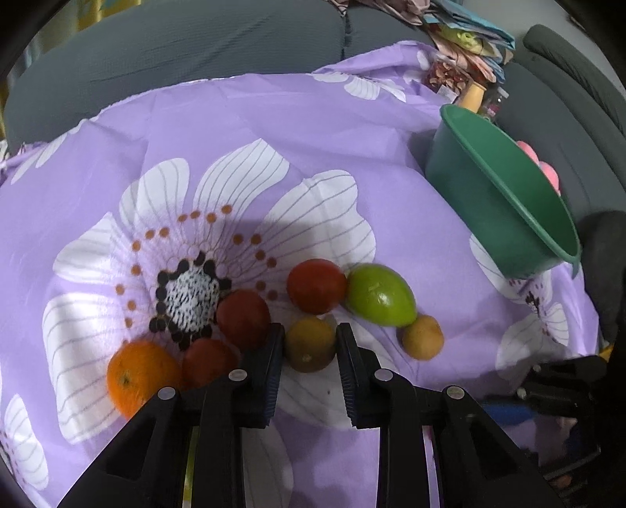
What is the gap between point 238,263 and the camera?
0.429 feet

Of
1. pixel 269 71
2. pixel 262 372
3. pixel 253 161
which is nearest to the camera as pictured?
pixel 262 372

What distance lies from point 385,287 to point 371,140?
0.179 metres

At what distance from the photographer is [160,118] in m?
0.200

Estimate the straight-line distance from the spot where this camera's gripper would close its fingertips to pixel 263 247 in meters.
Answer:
0.054

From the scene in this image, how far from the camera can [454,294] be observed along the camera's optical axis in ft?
0.462

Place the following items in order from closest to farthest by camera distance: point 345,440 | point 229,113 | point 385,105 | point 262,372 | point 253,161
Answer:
point 262,372 → point 345,440 → point 253,161 → point 229,113 → point 385,105

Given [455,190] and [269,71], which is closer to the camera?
[455,190]

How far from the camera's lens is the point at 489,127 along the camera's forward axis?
202mm

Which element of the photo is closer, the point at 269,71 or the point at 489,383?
the point at 489,383

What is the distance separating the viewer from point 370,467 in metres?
0.095

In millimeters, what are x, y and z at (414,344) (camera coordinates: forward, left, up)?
(123, -58, -44)

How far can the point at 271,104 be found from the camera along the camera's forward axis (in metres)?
0.239

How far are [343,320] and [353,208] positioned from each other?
72mm

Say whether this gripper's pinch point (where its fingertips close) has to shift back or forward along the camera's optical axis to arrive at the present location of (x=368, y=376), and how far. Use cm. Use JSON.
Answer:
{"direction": "back", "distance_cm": 5.1}

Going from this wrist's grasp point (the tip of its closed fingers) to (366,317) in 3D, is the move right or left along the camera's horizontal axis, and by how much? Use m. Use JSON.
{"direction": "right", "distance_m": 0.031}

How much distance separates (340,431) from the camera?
107mm

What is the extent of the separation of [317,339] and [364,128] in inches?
9.31

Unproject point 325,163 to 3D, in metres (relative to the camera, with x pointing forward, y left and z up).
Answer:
(0.161, -0.010, 0.074)

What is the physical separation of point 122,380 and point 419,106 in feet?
1.630

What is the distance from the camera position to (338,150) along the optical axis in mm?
209

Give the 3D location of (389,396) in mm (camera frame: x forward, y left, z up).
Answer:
(68, -26, -42)

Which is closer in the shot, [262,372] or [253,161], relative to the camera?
[262,372]

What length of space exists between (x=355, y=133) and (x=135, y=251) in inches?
9.17

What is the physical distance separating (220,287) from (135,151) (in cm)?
17.4

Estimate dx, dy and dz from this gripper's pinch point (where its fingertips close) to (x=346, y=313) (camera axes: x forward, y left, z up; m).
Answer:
(0.010, -0.021, 0.007)

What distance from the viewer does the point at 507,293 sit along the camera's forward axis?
5.16 inches
